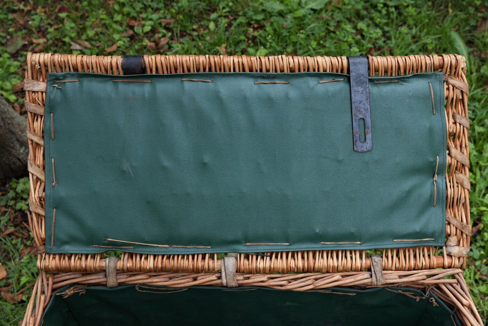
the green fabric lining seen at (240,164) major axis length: 50.8 centimeters
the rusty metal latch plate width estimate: 2.3 centimeters
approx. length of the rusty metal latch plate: 12.0 centimeters
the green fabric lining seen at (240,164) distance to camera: 62.3 centimeters
